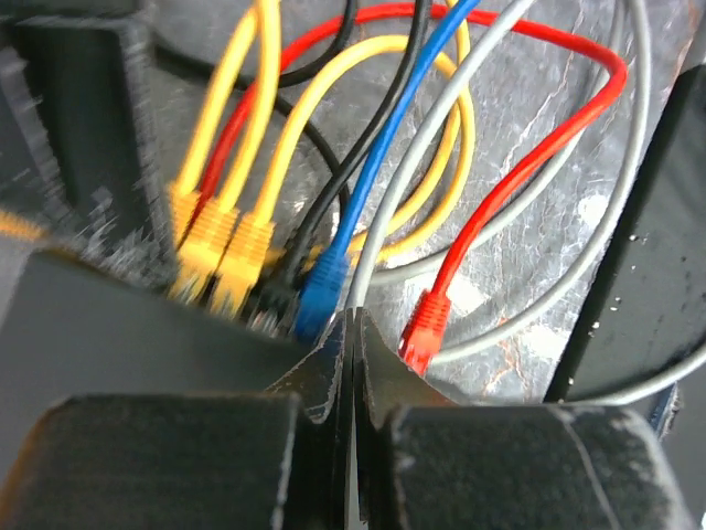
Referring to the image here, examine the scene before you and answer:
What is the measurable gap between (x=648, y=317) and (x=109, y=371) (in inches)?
10.22

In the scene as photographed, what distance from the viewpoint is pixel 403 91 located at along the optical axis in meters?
0.150

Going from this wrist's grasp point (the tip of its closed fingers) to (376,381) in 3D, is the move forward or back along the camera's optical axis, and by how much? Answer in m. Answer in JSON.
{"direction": "back", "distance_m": 0.061}

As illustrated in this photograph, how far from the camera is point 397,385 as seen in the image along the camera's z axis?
8.6cm

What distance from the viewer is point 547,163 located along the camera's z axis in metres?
0.220

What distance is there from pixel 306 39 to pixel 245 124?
4.8 centimetres

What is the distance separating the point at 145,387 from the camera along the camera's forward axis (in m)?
0.142

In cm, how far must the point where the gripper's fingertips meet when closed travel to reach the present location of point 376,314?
4.8

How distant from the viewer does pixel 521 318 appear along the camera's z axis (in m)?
0.203

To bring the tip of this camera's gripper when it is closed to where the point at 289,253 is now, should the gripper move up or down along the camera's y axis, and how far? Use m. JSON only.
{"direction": "up", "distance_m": 0.023}

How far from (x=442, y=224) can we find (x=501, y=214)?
0.105ft

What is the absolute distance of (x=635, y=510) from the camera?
29 millimetres

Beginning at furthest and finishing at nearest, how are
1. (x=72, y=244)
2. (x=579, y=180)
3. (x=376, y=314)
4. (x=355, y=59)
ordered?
1. (x=579, y=180)
2. (x=376, y=314)
3. (x=355, y=59)
4. (x=72, y=244)

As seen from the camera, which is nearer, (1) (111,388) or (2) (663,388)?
(1) (111,388)

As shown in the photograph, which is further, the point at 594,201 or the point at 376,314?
the point at 594,201

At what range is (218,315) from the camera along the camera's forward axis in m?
0.143

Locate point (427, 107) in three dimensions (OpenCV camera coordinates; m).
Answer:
(0.032, -0.075, 0.203)

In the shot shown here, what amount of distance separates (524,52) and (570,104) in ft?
0.121

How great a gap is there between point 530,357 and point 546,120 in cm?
12.1

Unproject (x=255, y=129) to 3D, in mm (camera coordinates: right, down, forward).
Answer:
(-35, -46, 145)

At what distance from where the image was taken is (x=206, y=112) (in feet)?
0.467

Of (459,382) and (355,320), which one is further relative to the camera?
(459,382)

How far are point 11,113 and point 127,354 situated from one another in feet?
0.255

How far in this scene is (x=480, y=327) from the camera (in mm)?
210

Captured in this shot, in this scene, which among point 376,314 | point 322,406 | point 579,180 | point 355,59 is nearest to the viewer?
point 322,406

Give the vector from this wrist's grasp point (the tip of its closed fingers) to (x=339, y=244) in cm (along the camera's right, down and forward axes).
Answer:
(-0.5, -2.7, 0.6)

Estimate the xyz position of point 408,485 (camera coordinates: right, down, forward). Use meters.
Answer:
(0.004, 0.016, 0.031)
